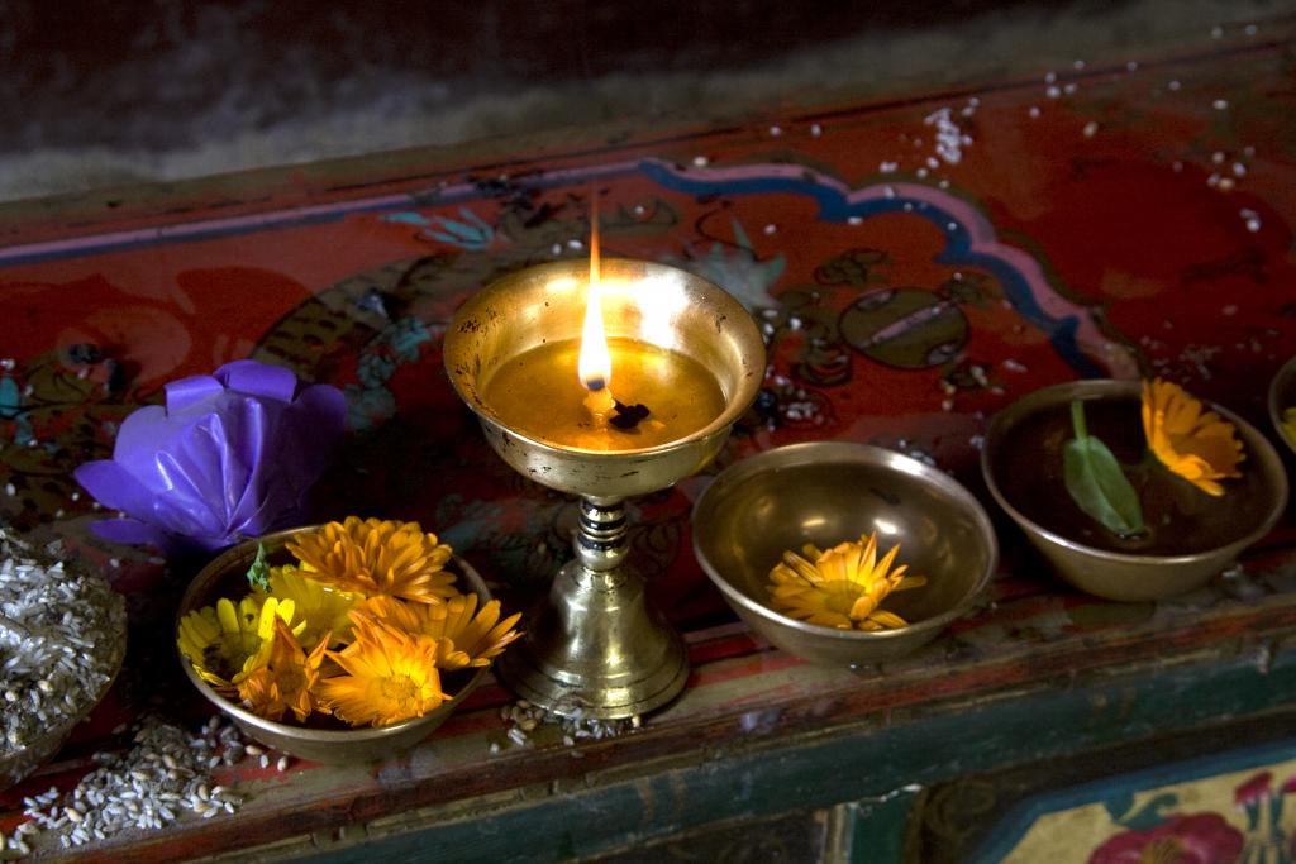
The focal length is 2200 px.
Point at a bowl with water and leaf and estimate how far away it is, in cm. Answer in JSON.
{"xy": [1132, 485], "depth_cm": 71.7}
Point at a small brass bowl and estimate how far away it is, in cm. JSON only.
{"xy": [314, 736], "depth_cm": 58.8}
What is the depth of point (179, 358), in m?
0.75
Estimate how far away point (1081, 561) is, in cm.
66.1
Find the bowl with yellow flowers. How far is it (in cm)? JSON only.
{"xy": [339, 636], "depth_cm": 62.7}
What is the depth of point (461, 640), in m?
0.62
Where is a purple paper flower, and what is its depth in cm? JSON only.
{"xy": [218, 459], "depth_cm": 64.8}
